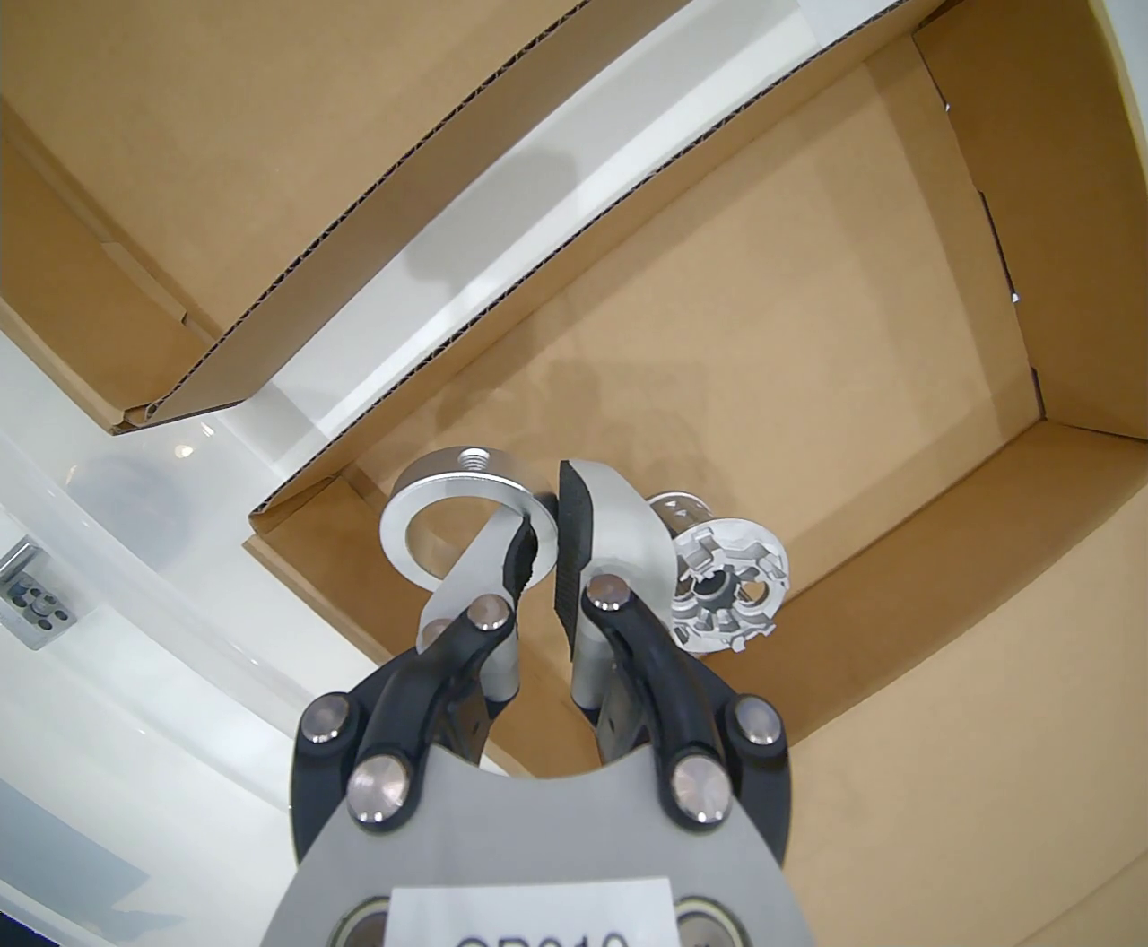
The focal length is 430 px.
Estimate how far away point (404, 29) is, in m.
0.141
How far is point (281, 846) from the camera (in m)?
0.265
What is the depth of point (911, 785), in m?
0.193
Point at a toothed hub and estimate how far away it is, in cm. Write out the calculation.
Location: (727, 582)
Opposite edges: (715, 517), (740, 651)
Span in pixels = sqrt((740 - 715)^2 + (651 - 517)^2) = 136 px
Actual span ≈ 5.8 cm
Distance from the camera = focal length * actual span / span in pixels = 430 * 5.8 / 136 = 18.3 cm
